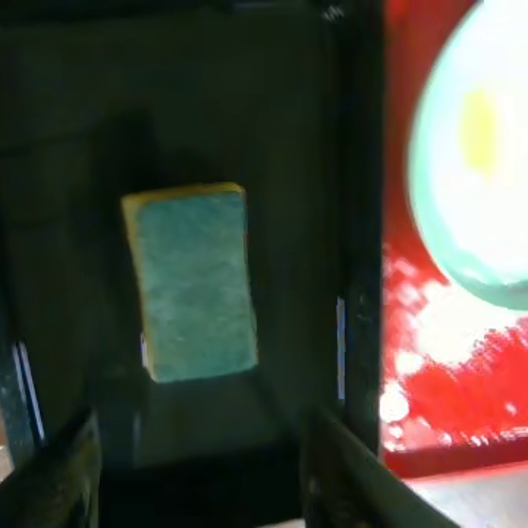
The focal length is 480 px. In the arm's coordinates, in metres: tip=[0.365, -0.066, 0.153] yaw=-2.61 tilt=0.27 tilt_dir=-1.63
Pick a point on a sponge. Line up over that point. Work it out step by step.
Sponge: at (191, 279)
Where the gripper would land: (159, 271)
Error right in the picture ≈ 0.015 m
Error up in the picture ≈ -0.004 m
Picture right, in the arm's axes = (cos(yaw), sin(yaw)) = (cos(-2.61), sin(-2.61)) = (-0.862, -0.507)
Picture up, in the arm's axes = (-sin(yaw), cos(yaw)) = (0.507, -0.862)
Move = error right * picture right + error up * picture up = 0.015 * (-0.862, -0.507) + (-0.004) * (0.507, -0.862) = (-0.015, -0.004) m
Goal = tip + move = (0.365, -0.066) + (-0.015, -0.004) = (0.350, -0.070) m
Distance to move = sqrt((-0.015)^2 + (-0.004)^2) = 0.016 m
Lined up to begin with (within 0.02 m)? 0.016 < 0.02, so yes
